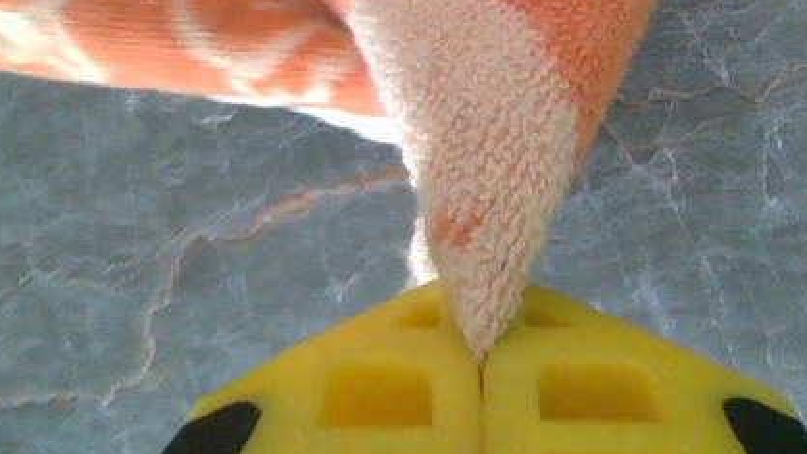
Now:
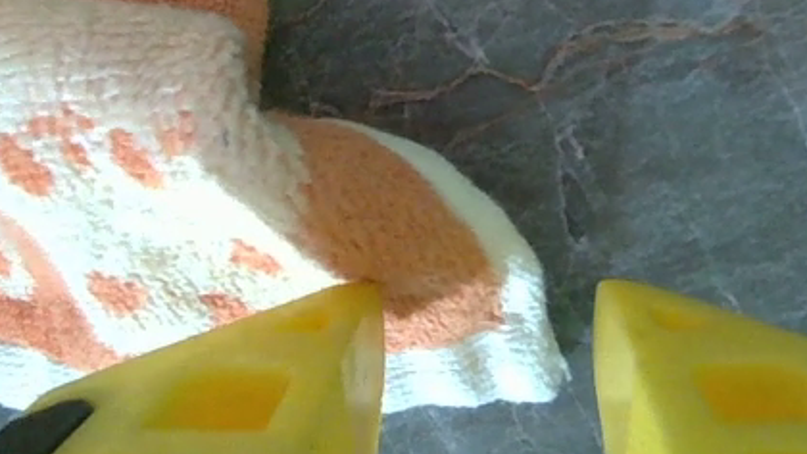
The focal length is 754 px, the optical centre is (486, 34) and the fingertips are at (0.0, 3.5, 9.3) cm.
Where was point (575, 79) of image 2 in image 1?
[783, 97]
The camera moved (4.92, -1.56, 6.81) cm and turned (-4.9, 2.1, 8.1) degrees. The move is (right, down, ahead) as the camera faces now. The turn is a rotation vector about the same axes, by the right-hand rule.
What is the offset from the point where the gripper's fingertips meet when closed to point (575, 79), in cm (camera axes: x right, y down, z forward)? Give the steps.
Match in image 1: (783, 97)
Lens distortion: small
Corrected for the turn = (783, 97) rotated by (4.9, -2.1, -8.1) degrees = (753, -8)
Shift in x = 753 - 575 = 178 px
Pixels from centre = 753 - 486 = 267 px
Depth = (focal length * move right - pixels from centre * move ahead) / shift = (754 * 4.92 - 267 * 6.81) / 178 = (3709.68 - 1818.27) / 178 = 1891.41 / 178 = 10.6 cm
Right of the camera = (x - centre x) * depth / focal length = (575 - 486) * 10.6 / 754 = 1.3 cm
Down from the camera = (y - centre y) * depth / focal length = (79 - 34) * 10.6 / 754 = 0.6 cm
From the fingertips = (right, down, depth) - fingertips = (1.3, 0.6, 10.6) - (0.0, 3.5, 9.3) = (1.3, -2.9, 1.3) cm
If I closed now, would that point be between the fingertips? no
